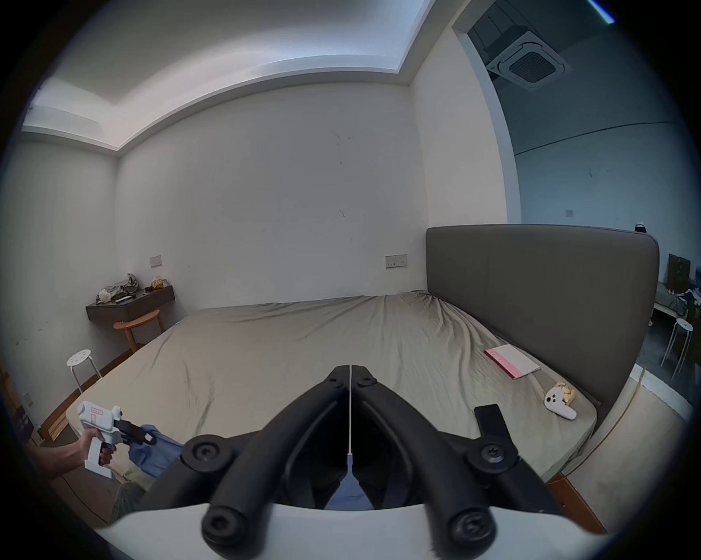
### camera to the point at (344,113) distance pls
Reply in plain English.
Somewhere near 4.3 ft.

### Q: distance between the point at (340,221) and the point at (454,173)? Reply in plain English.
~2.8 ft

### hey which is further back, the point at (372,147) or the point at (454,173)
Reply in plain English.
The point at (372,147) is further.

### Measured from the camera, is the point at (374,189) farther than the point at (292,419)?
Yes

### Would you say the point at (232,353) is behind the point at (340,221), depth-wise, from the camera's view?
No

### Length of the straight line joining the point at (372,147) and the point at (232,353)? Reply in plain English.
They're about 5.4 ft apart.

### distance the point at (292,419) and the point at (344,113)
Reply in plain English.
Approximately 6.1 ft.

